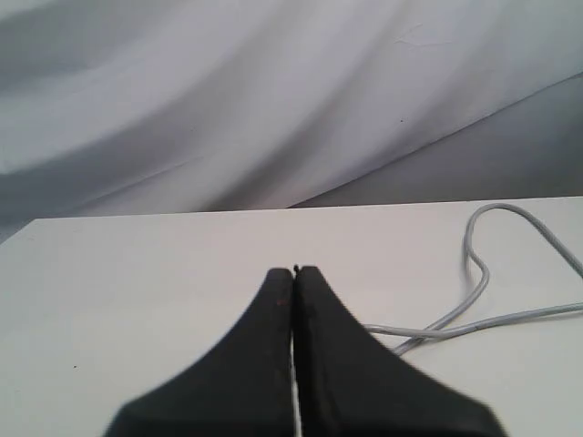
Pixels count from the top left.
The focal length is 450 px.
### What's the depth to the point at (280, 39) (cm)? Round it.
85 cm

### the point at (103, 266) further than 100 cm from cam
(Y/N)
N

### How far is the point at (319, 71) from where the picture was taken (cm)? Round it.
87 cm

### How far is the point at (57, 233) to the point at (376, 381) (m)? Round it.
0.75 m

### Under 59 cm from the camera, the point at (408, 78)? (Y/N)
N

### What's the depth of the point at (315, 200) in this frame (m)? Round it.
0.98 m

